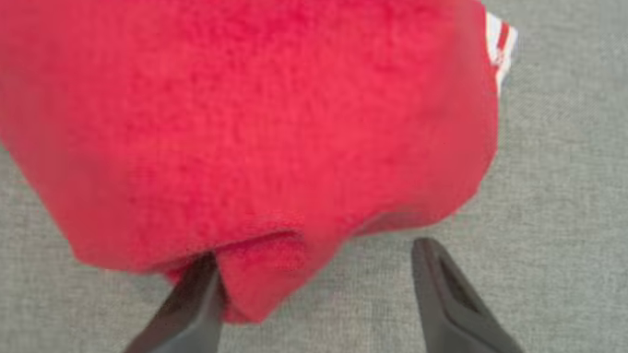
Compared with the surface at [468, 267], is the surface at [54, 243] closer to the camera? yes
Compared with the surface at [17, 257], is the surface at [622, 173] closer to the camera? no
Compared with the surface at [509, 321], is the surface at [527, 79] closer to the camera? no
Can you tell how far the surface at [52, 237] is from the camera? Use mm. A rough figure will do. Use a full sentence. The distance between the lens and the surface at [52, 237] is 135 mm.
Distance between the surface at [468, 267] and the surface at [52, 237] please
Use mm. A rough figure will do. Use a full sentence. Going straight from the surface at [468, 267] to the surface at [52, 237] covers 137 mm.
